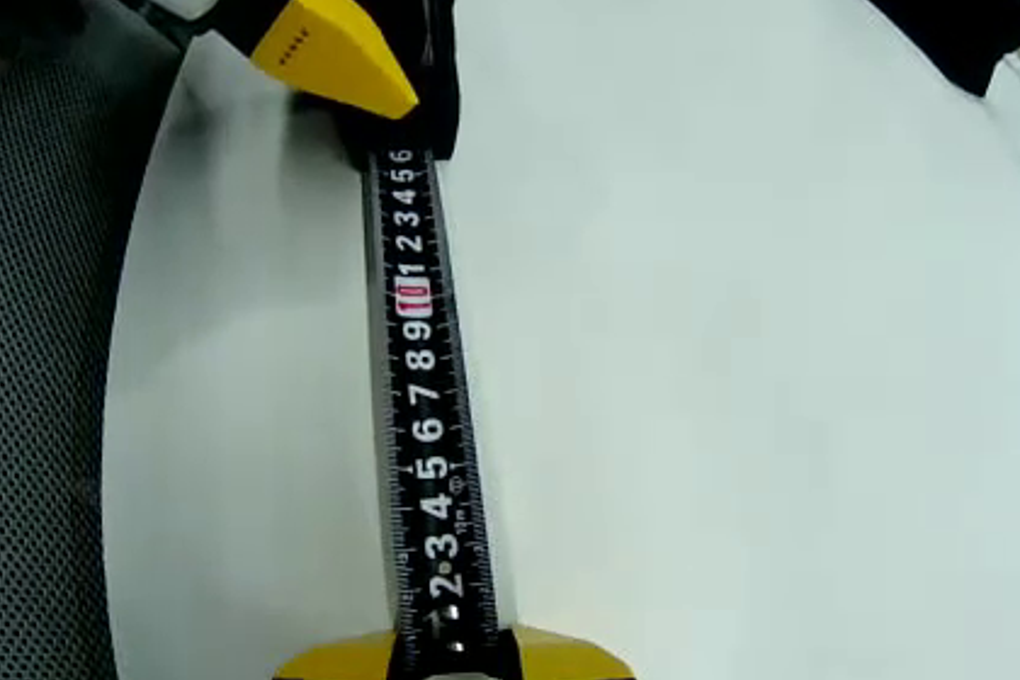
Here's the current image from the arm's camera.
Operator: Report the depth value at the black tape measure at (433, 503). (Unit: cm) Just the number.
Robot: 12.4
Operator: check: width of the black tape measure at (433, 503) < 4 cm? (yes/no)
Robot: yes
